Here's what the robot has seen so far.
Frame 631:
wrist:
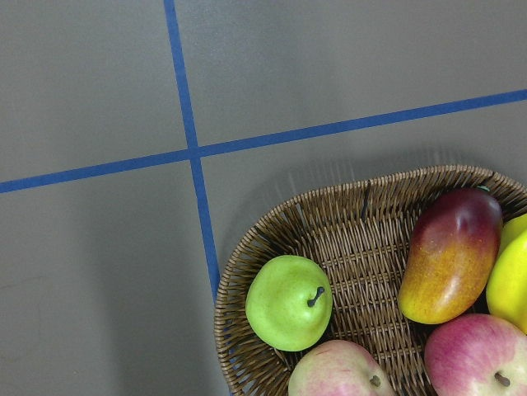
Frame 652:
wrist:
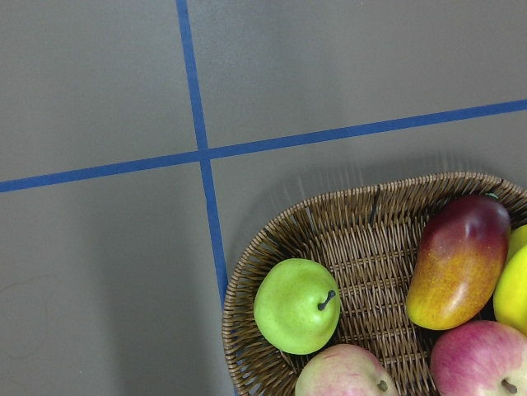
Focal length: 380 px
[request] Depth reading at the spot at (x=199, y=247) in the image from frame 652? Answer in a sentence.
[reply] The picture puts the spot at (x=199, y=247) in the image from frame 652 at a depth of 0.363 metres.
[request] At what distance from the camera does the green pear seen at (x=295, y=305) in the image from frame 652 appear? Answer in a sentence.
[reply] The range from the camera to the green pear seen at (x=295, y=305) in the image from frame 652 is 0.277 metres.
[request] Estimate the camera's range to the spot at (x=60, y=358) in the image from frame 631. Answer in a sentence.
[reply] The estimated depth of the spot at (x=60, y=358) in the image from frame 631 from the camera is 0.358 metres.
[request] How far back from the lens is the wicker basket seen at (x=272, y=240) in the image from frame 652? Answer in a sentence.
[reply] The camera sees the wicker basket seen at (x=272, y=240) in the image from frame 652 at a depth of 0.331 metres.
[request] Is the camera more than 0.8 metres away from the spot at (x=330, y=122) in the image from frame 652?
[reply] no
